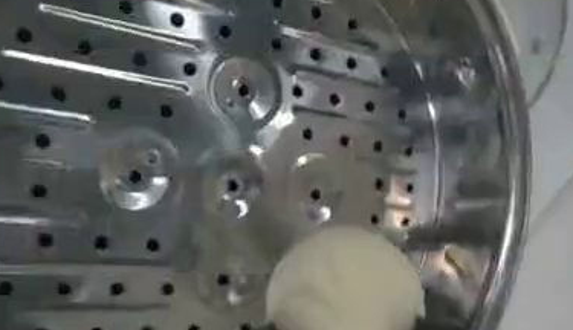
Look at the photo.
From the lens, the tray seen at (185,158) is about 284 millimetres away.
From the lens, the spot at pixel (248,156) is about 297 millimetres away.
From the lens, the spot at pixel (524,171) is about 270 millimetres away.
From the lens, the spot at pixel (86,83) is about 264 millimetres away.
From the lens, the spot at pixel (358,19) is about 317 millimetres away.
From the lens, the spot at pixel (394,84) is about 327 millimetres away.
